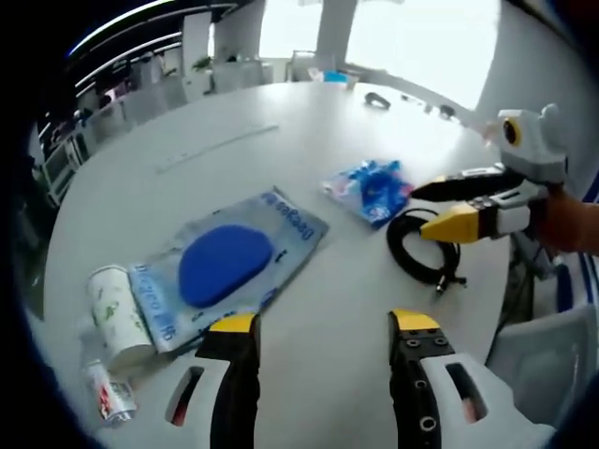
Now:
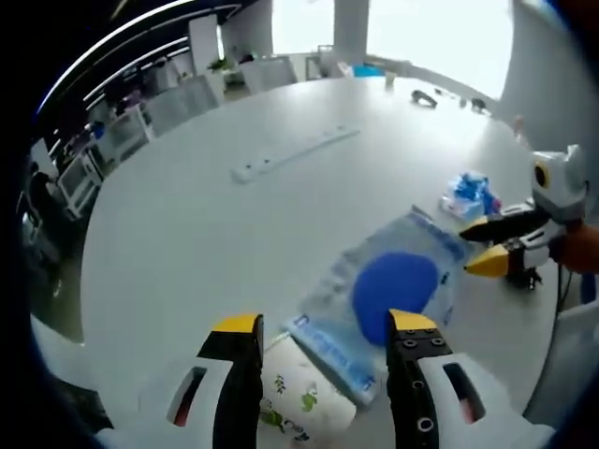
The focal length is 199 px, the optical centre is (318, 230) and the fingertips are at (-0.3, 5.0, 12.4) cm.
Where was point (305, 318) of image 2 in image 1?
[144, 267]
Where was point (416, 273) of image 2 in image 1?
[247, 248]
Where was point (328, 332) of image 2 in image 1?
[156, 282]
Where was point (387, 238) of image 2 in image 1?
[231, 213]
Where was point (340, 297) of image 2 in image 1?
[173, 258]
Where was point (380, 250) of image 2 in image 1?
[220, 223]
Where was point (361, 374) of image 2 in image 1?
[166, 324]
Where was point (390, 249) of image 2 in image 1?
[230, 223]
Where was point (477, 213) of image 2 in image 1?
[360, 196]
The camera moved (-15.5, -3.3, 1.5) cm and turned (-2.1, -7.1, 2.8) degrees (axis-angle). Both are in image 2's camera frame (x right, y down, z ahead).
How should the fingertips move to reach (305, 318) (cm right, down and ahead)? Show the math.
In image 1: (144, 267)
Lens distortion: too large to triangulate
Depth by eye ~ 16.0 cm
Right of the camera ~ -1.1 cm
Down from the camera ~ 7.6 cm
Offset = (right, down, depth) - fingertips = (-1.1, 7.6, 16.0) - (-0.3, 5.0, 12.4) = (-0.8, 2.6, 3.6) cm
If I closed now, would that point be between the fingertips? no
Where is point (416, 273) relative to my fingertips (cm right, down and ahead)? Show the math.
In image 1: (247, 248)
Lens distortion: too large to triangulate
Depth by eye ~ 19.1 cm
Right of the camera ~ 10.4 cm
Down from the camera ~ 4.6 cm
Offset = (right, down, depth) - fingertips = (10.4, 4.6, 19.1) - (-0.3, 5.0, 12.4) = (10.7, -0.4, 6.7) cm
If I closed now, would that point be between the fingertips? no
